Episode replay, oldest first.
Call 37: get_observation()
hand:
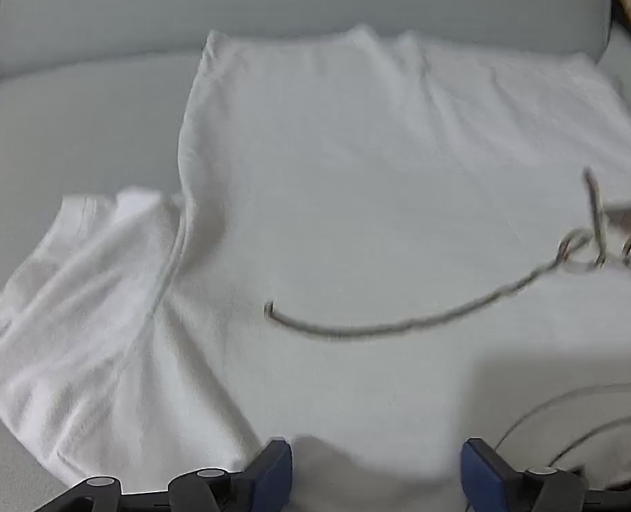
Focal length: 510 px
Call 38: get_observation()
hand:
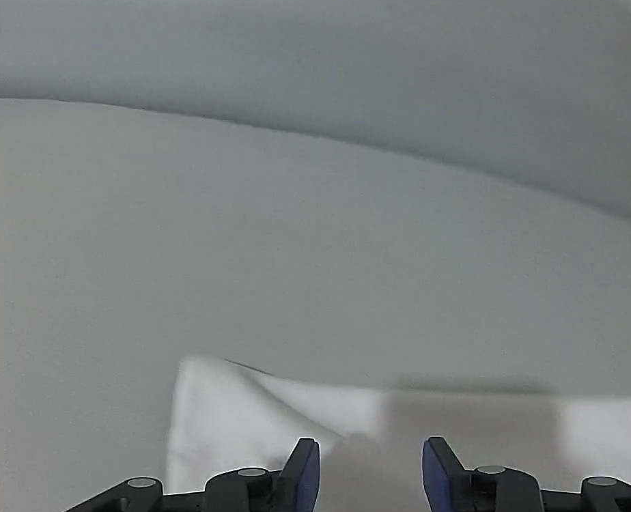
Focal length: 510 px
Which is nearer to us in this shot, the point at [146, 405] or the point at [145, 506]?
the point at [145, 506]
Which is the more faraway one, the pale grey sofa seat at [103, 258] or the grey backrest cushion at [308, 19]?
the grey backrest cushion
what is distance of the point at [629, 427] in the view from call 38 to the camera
262 mm
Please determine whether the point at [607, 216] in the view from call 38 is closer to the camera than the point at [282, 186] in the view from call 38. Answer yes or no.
no
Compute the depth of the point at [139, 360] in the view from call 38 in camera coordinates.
241 mm
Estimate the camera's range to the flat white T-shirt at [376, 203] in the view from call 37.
308 mm
